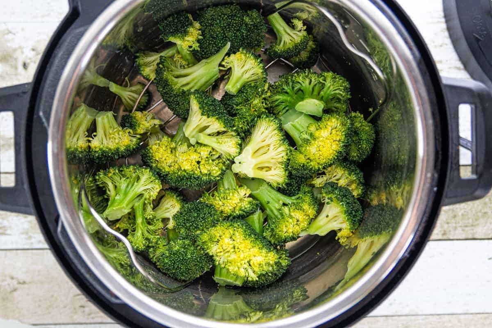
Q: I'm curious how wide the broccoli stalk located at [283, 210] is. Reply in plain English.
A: The span of the broccoli stalk located at [283, 210] from edge to edge is 0.047 meters.
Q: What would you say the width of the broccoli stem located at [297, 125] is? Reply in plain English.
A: From the image, the width of the broccoli stem located at [297, 125] is estimated at 0.023 meters.
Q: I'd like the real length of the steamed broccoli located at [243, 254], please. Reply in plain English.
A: Taking its longest dimension, the steamed broccoli located at [243, 254] measures about 0.065 meters.
